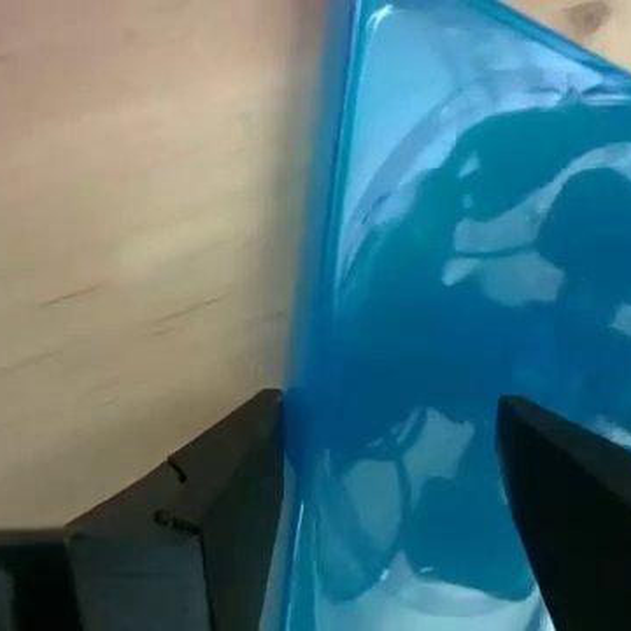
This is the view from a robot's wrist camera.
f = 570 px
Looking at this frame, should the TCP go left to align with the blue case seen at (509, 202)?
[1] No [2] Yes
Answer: 1
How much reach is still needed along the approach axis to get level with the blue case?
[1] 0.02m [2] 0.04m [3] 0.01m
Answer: 2
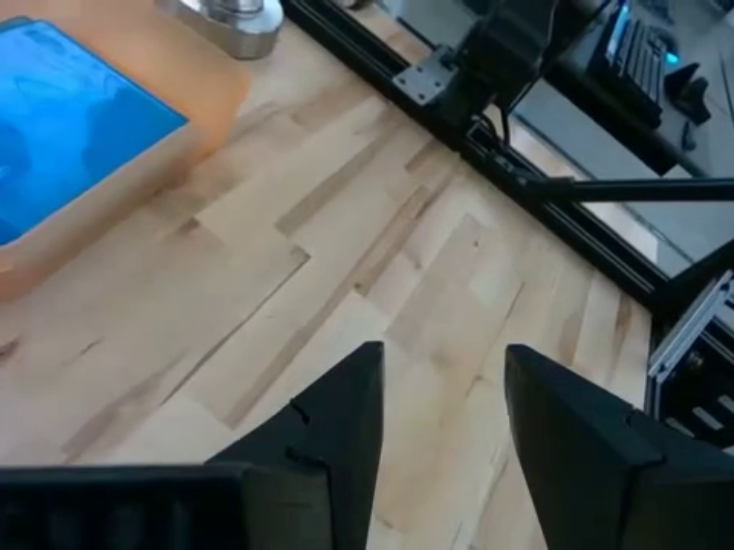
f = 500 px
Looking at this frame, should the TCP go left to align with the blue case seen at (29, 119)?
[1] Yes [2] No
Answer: 1
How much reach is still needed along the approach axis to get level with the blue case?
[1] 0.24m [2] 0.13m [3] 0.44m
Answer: 1
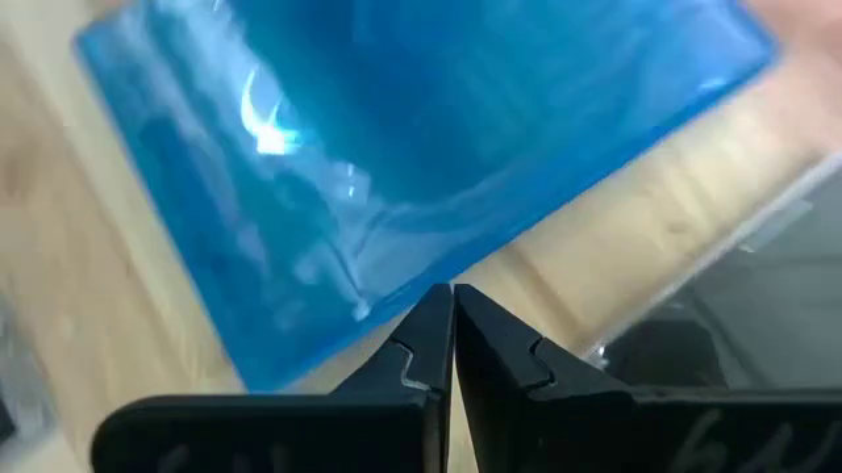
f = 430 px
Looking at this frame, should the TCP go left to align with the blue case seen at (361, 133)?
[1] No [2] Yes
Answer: 2
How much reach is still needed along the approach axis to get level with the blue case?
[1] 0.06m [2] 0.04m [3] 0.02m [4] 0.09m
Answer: 2
